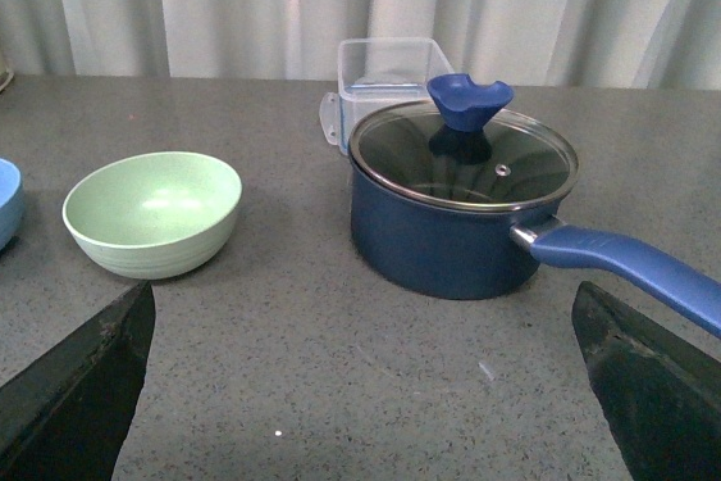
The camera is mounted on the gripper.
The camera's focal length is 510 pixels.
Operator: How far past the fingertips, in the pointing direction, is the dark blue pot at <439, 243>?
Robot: 202 mm
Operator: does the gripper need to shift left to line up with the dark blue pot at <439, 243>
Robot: no
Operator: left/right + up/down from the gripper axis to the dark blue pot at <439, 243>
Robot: right 78 mm, then down 140 mm
